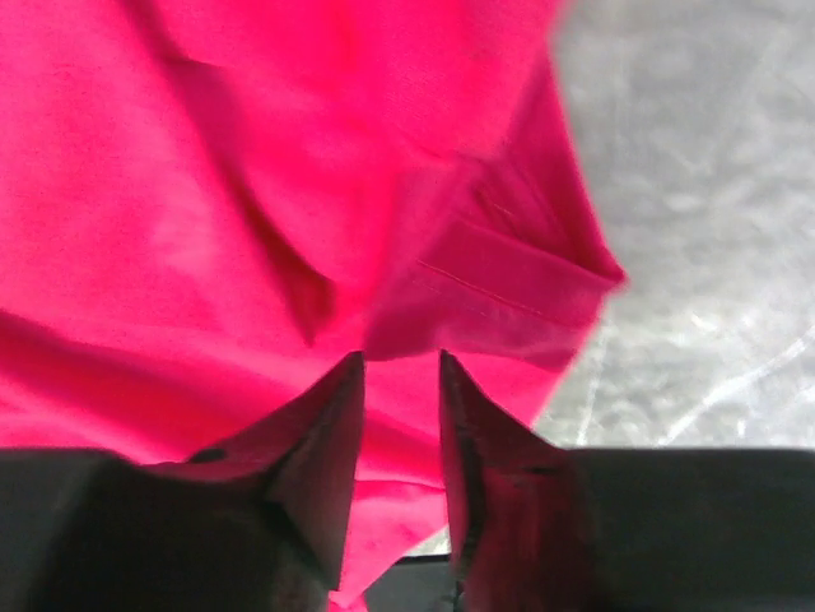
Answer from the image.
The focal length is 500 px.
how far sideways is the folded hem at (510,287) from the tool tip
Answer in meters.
right by 0.031
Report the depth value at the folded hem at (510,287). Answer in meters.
0.138
